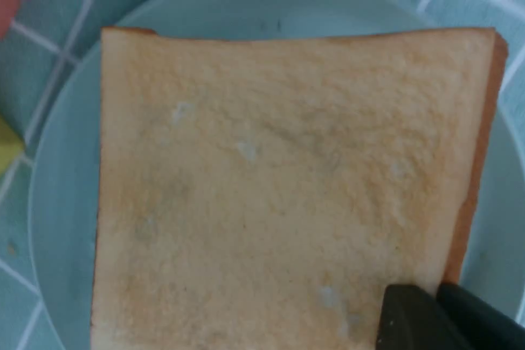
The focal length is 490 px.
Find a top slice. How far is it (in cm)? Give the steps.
Position in the image: (292, 152)
Endpoints: (99, 208), (475, 208)
Span in pixels = 475 − 99 = 376 px
True span ≈ 9.1 cm
Depth = focal length × true span / span in pixels = 490 × 9.1 / 376 = 11.9 cm
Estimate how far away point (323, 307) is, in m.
0.114
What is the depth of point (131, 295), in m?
0.129
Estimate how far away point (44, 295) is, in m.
0.202
